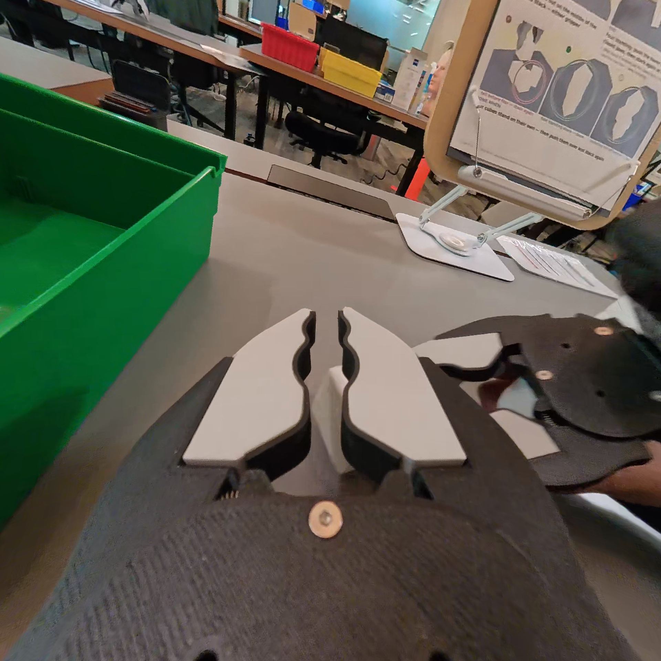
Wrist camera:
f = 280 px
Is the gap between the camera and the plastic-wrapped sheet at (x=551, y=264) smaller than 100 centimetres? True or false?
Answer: True.
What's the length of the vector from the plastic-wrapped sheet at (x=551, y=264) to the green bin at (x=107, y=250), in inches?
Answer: 32.8 inches.
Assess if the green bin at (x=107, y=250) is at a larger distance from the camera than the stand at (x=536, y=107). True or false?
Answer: False.
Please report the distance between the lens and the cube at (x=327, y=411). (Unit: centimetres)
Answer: 17.8 centimetres.
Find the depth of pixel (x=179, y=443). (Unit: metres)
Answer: 0.067 metres.
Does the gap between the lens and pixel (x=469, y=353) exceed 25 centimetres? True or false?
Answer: False.
